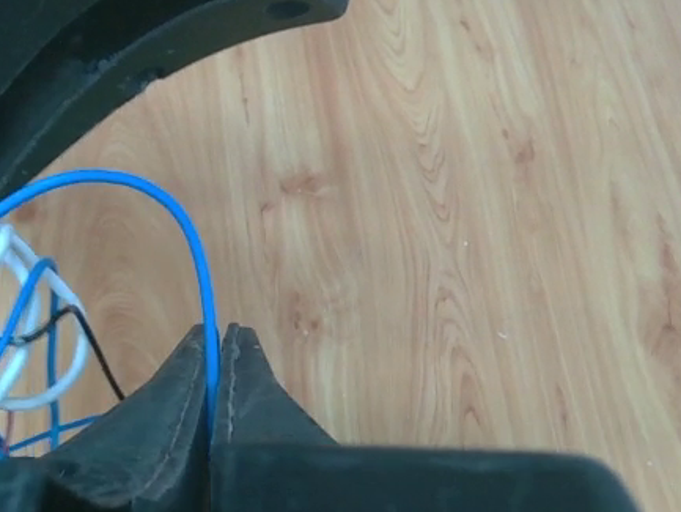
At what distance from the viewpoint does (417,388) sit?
1.360 feet

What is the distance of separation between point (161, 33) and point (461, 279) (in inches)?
14.12

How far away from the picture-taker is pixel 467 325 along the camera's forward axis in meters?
0.445

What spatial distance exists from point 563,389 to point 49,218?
337mm

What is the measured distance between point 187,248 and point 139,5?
0.909ft

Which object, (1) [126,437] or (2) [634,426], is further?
(2) [634,426]

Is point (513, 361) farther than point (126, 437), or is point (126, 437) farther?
point (513, 361)

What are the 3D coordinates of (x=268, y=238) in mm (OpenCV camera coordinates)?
(-45, -10, 410)

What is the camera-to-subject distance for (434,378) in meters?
0.422

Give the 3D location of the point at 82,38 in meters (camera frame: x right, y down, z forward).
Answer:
(-0.048, -0.041, 0.121)

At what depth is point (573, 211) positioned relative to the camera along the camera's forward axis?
0.517 meters

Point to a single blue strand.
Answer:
(118,177)

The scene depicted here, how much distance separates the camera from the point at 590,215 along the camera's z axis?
0.523m

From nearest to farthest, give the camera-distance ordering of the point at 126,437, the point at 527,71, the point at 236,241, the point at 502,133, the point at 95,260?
the point at 126,437 < the point at 95,260 < the point at 236,241 < the point at 502,133 < the point at 527,71

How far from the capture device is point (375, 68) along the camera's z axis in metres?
0.492

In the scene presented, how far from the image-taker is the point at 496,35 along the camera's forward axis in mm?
554

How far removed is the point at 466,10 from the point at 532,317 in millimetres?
249

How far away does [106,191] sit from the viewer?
378 mm
